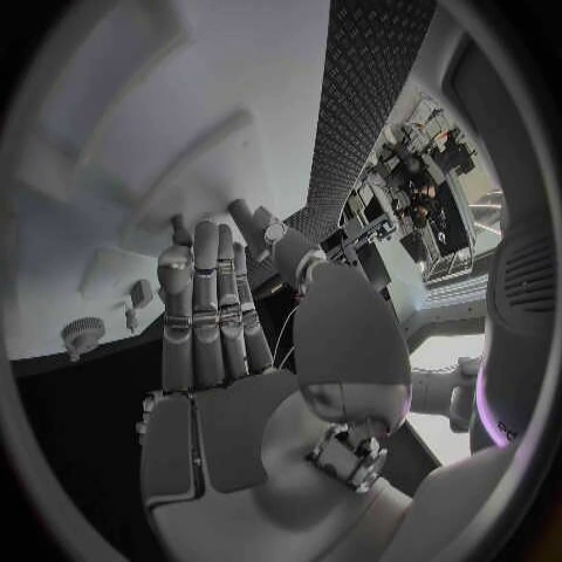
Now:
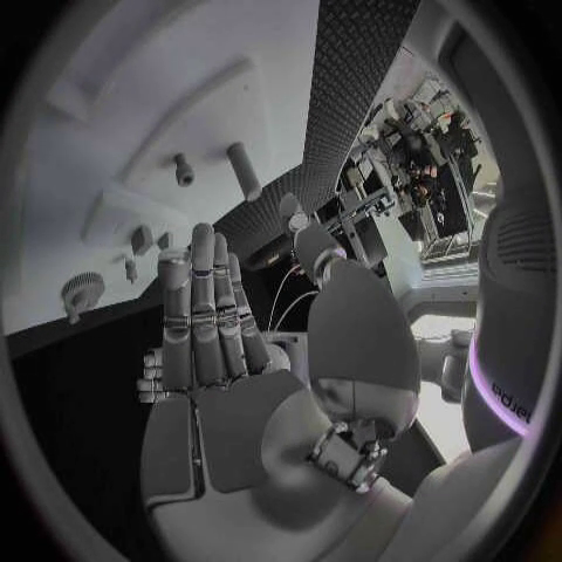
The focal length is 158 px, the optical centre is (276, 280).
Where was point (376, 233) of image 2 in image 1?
[378, 258]
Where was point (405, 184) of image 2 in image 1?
[405, 207]
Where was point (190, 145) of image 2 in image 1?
[187, 207]
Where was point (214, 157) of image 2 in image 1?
[214, 214]
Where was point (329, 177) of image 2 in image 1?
[334, 213]
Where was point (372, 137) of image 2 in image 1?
[372, 163]
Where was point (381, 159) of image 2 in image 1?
[380, 184]
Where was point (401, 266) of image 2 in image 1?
[404, 289]
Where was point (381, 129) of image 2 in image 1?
[379, 154]
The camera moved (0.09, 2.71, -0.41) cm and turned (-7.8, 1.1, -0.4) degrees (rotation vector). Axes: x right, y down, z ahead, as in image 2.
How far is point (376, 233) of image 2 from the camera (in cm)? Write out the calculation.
In image 1: (378, 258)
Lens distortion: too large to triangulate
Depth by eye ~ 115.2 cm
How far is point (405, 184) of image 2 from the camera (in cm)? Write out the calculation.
In image 1: (405, 207)
Lens distortion: too large to triangulate
Depth by eye ~ 206.4 cm
